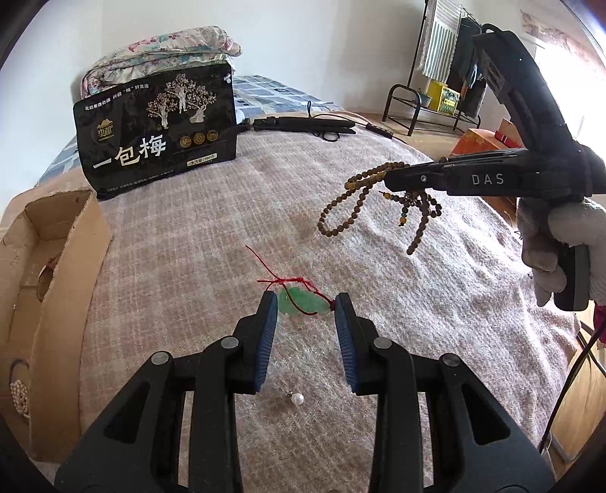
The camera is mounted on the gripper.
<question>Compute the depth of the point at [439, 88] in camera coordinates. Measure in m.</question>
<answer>about 1.491 m</answer>
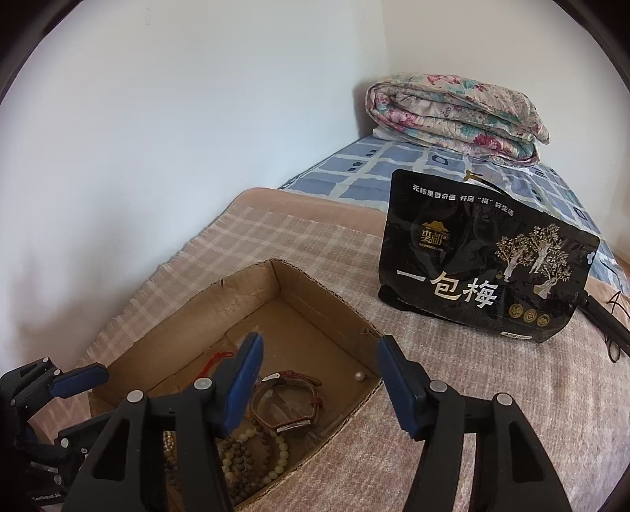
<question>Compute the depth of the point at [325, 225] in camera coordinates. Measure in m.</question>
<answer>about 0.391 m</answer>
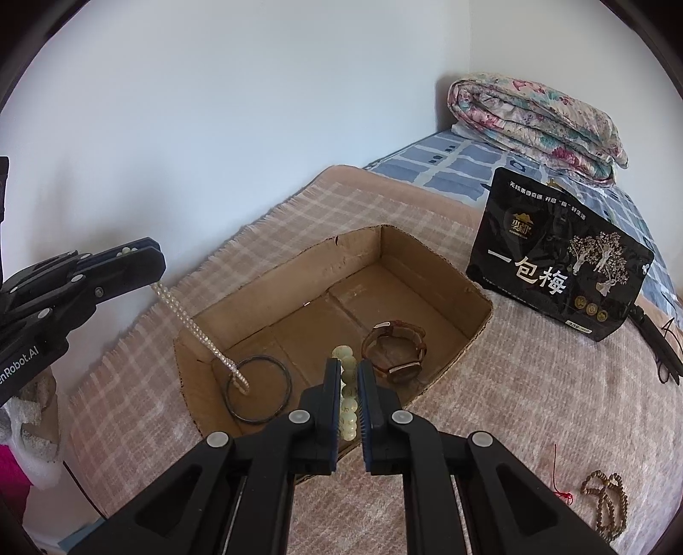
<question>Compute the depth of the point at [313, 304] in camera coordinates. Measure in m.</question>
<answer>about 0.297 m</answer>
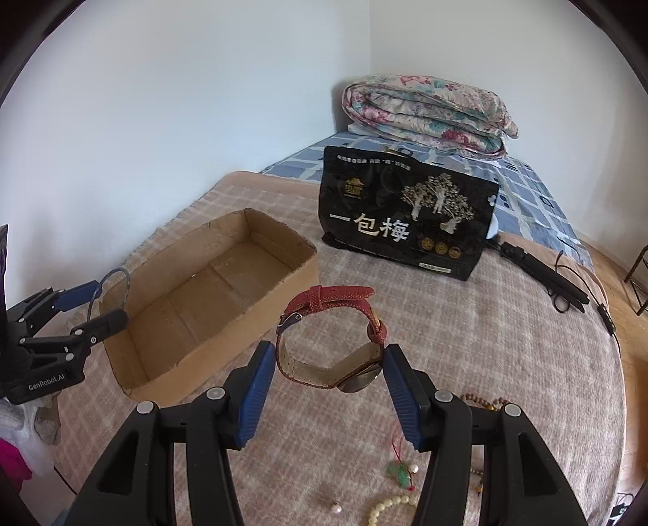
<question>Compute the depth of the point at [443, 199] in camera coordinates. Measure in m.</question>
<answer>about 0.276 m</answer>
